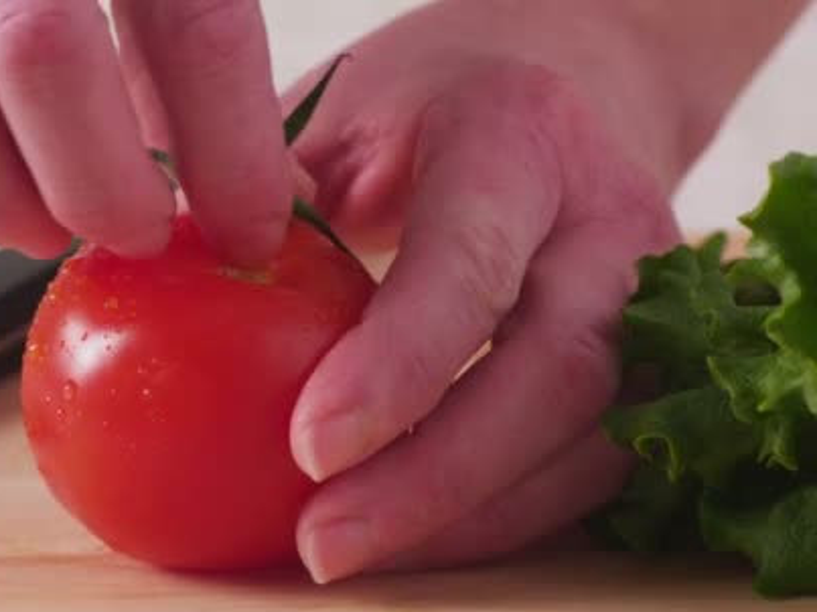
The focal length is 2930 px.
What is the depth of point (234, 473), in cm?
57.6
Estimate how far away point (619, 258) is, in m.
0.639
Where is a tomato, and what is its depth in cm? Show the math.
Location: (185, 394)
Edge pixels: (108, 544), (290, 227)
Size in pixels = √((290 - 108)² + (544 - 227)²) = 366 px
True size ≈ 7.2 cm
Depth = focal length × true size / size in pixels = 2930 × 7.2 / 366 = 57.6 cm
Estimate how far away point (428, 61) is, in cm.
68.3
